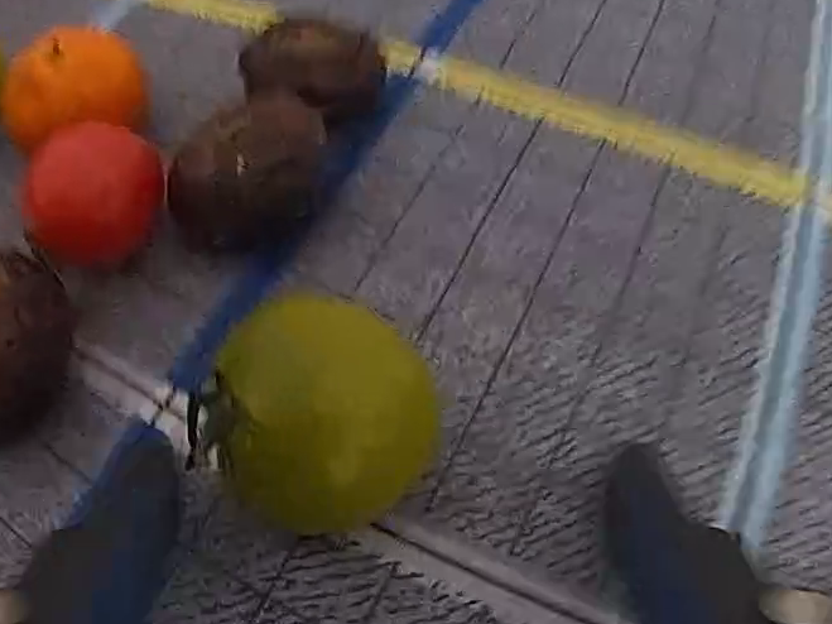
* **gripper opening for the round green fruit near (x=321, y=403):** 34 mm
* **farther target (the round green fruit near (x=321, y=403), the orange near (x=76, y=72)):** the orange
